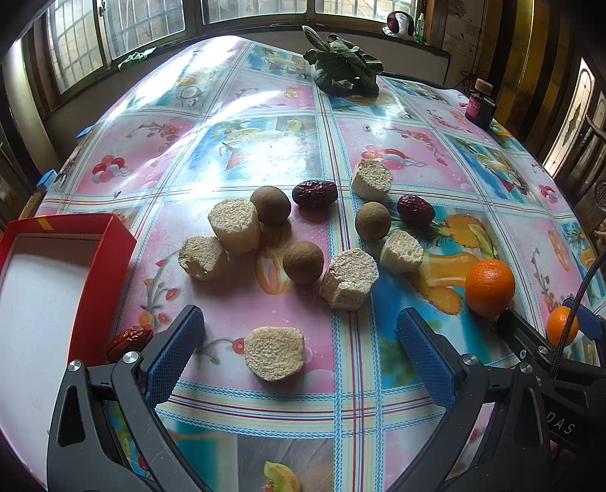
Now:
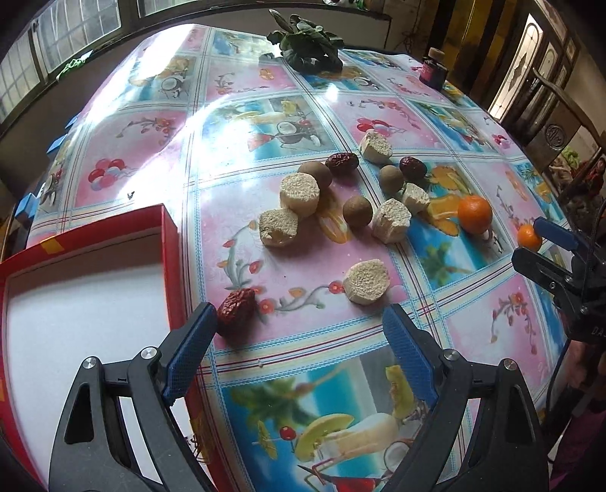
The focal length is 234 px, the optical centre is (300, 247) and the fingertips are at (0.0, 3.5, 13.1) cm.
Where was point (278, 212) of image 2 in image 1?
[204, 241]
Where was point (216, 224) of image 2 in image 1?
[159, 240]
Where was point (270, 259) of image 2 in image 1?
[188, 291]
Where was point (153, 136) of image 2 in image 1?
[156, 141]
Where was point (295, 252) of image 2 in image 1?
[217, 291]
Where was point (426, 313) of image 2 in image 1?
[356, 418]
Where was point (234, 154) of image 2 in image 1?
[211, 171]
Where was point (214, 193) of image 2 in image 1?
[173, 208]
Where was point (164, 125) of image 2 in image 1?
[170, 132]
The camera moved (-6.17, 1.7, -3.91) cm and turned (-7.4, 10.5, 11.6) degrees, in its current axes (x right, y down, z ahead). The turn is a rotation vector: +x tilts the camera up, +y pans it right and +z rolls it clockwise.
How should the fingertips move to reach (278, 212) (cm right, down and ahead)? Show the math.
In image 1: (204, 241)
Lens distortion: small
Without the rotation = (204, 241) rotated by (7.4, -10.5, -11.6) degrees = (146, 235)
Shift in x = 146 − 278 = -132 px
Pixels from centre = 146 − 300 = -154 px
Depth = (focal length × move right − pixels from centre × move ahead) ÷ shift = (234 × (-6.17) − (-154) × (-3.91)) ÷ (-132) = (-1443.78 − 602.14) ÷ (-132) = -2045.92 ÷ (-132) = 15.5 cm
Right of the camera = (x − centre x) × depth ÷ focal length = (278 − 300) × 15.5 ÷ 234 = -1.5 cm
Down from the camera = (y − centre y) × depth ÷ focal length = (212 − 247) × 15.5 ÷ 234 = -2.3 cm
From the fingertips = (right, down, depth) − fingertips = (-1.5, -2.3, 15.5) − (0.0, 3.5, 13.1) = (-1.5, -5.8, 2.4) cm
Would closing now pinch that exact spot? no
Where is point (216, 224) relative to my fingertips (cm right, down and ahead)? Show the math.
In image 1: (159, 240)
Lens distortion: too large to triangulate
Depth by eye ≈ 16.0 cm
Right of the camera ≈ -6.1 cm
Down from the camera ≈ -1.6 cm
From the fingertips = (right, down, depth) − fingertips = (-6.1, -1.6, 16.0) − (0.0, 3.5, 13.1) = (-6.1, -5.1, 2.9) cm
Would closing now pinch that exact spot? no
